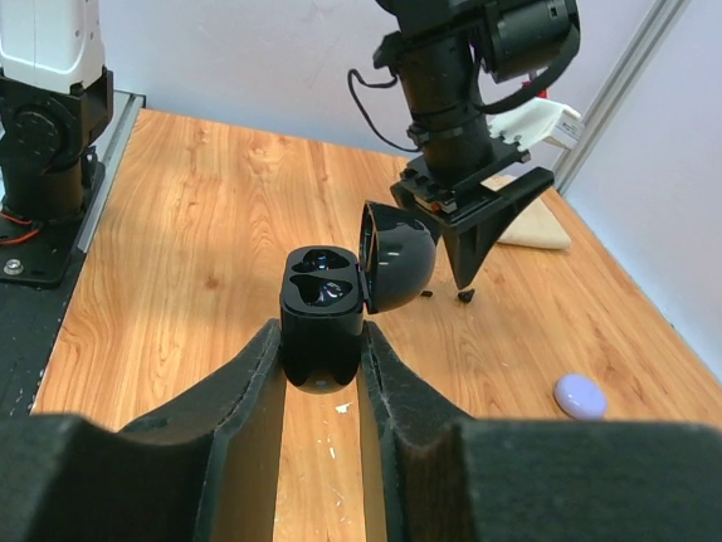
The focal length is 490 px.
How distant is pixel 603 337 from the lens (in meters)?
0.595

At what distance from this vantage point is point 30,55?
0.349m

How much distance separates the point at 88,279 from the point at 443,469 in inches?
17.90

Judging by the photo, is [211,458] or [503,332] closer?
[211,458]

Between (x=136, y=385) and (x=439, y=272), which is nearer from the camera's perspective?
(x=136, y=385)

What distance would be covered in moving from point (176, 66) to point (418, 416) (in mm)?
731

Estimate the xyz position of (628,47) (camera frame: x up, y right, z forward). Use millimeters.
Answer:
(356, 425, 783)

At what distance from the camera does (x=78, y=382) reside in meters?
0.349

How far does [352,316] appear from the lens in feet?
0.386

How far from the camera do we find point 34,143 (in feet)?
1.241

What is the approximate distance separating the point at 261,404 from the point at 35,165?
40.3 cm

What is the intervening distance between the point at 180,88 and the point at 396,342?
0.501 meters

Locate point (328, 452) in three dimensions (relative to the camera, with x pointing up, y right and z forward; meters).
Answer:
(-0.138, -0.025, 0.371)

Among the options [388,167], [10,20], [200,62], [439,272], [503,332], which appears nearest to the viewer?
[10,20]

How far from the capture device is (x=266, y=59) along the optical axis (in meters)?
0.696

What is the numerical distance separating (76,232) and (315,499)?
0.327 metres

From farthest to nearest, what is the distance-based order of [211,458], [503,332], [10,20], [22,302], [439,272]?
[439,272] > [503,332] > [22,302] > [10,20] > [211,458]

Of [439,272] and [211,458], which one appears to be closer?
[211,458]

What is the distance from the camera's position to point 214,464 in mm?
60

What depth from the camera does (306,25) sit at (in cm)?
67.6

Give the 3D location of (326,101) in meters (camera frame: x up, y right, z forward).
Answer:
(0.262, -0.054, 0.752)

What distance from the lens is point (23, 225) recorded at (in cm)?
43.1

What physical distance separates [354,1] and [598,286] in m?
0.516
